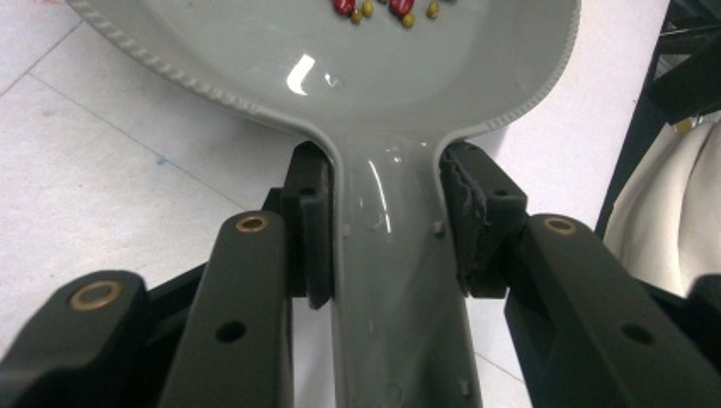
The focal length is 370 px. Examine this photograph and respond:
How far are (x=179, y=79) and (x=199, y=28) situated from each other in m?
0.037

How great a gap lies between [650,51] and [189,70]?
232 mm

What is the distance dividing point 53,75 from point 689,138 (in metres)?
0.431

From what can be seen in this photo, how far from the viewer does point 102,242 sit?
0.333ft

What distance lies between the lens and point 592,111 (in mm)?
175

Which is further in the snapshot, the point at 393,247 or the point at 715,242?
the point at 715,242

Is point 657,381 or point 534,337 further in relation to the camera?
point 534,337

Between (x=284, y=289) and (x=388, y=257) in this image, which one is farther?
(x=388, y=257)

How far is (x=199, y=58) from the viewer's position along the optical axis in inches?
4.09

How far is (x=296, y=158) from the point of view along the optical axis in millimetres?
95

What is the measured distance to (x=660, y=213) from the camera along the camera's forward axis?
0.883 feet

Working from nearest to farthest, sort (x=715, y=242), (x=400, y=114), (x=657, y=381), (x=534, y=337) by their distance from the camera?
(x=657, y=381), (x=534, y=337), (x=400, y=114), (x=715, y=242)

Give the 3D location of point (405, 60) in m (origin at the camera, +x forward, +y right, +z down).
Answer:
(0.132, 0.017, -0.052)

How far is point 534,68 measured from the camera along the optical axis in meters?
0.122

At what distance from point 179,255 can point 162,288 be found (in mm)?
41

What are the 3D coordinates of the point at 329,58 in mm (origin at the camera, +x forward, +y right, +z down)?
(121, -10, -48)

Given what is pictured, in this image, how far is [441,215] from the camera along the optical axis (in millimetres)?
92

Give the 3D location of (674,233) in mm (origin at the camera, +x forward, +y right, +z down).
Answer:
(262, 226, 22)

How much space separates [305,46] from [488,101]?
62 millimetres

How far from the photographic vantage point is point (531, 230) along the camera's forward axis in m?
0.076

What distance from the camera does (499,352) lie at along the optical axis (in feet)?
0.444

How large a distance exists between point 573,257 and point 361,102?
0.080 m

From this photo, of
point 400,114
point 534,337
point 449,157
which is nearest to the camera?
point 534,337
